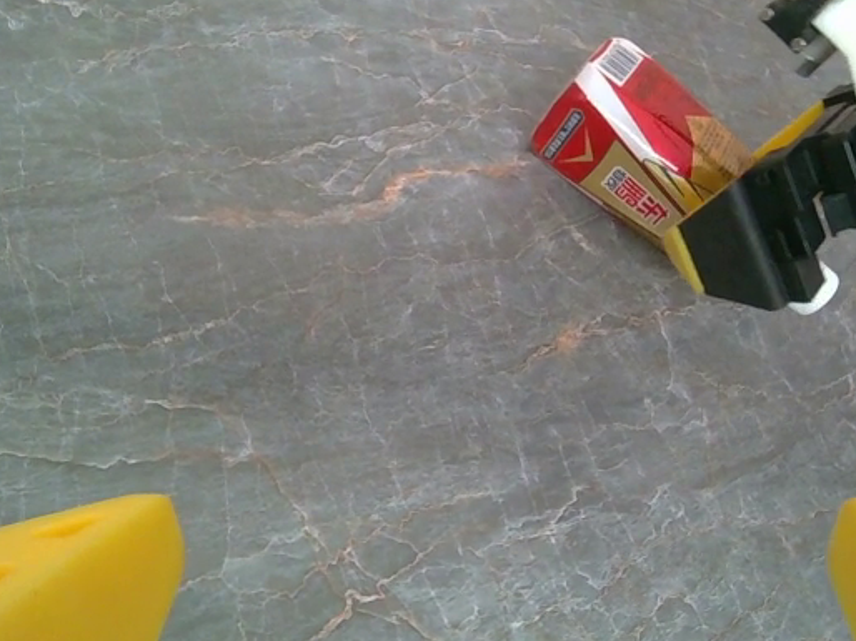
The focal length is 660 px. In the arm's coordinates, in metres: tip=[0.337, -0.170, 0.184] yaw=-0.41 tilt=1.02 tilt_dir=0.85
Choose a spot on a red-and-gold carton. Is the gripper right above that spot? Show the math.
Red-and-gold carton: pixel (630, 135)
Where the gripper would land: (297, 594)
Gap right in the image ≈ 0.123 m
Gap up in the image ≈ 0.205 m
Image right, in the arm's axes = (cos(yaw), sin(yaw)) = (cos(-0.41), sin(-0.41)) = (0.917, -0.399)
Image up, in the arm's axes = (-sin(yaw), cos(yaw)) = (0.399, 0.917)
Move = gap right · image right + gap up · image up = 0.123 · (0.917, -0.399) + 0.205 · (0.399, 0.917) = (0.195, 0.139) m
Target = tip + move = (0.337, -0.170) + (0.195, 0.139) = (0.532, -0.031) m
Length of the move = √(0.195² + 0.139²) = 0.239 m
Lined up (within 0.02 m)? 0.239 ≥ 0.02, so no
